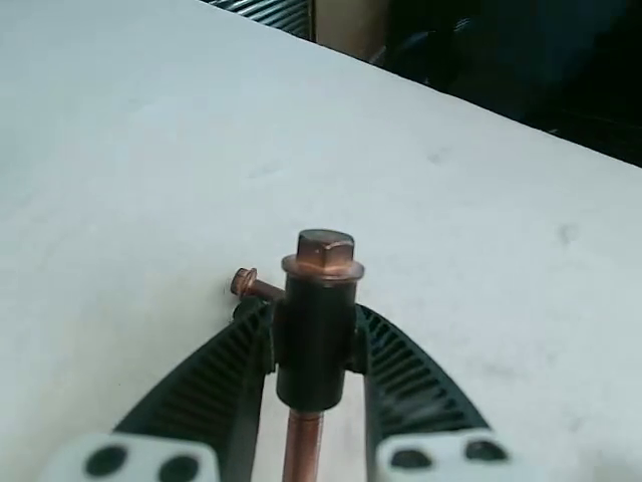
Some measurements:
the black sleeve seen at (313, 336) camera range = 12 cm
extra depth of the loose bolt seen at (246, 282) over the copper bolt seen at (326, 254) = 14 cm
3D distance between the copper bolt seen at (326, 254) and the loose bolt seen at (246, 282) = 15 cm
the surface at (204, 248) camera depth = 29 cm
camera depth of the surface at (94, 220) = 30 cm
